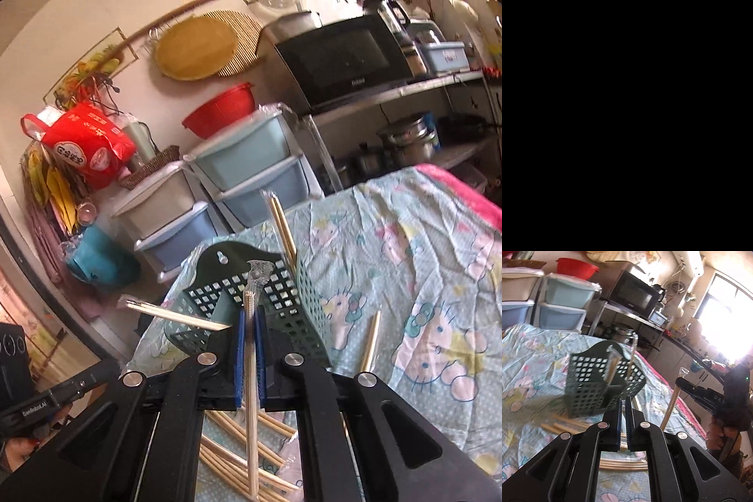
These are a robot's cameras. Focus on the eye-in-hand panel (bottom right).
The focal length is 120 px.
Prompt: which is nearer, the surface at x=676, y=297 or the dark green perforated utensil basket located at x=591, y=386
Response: the dark green perforated utensil basket located at x=591, y=386

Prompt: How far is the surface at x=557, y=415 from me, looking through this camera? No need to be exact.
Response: 21 cm

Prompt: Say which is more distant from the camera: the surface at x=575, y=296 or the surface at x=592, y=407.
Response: the surface at x=575, y=296

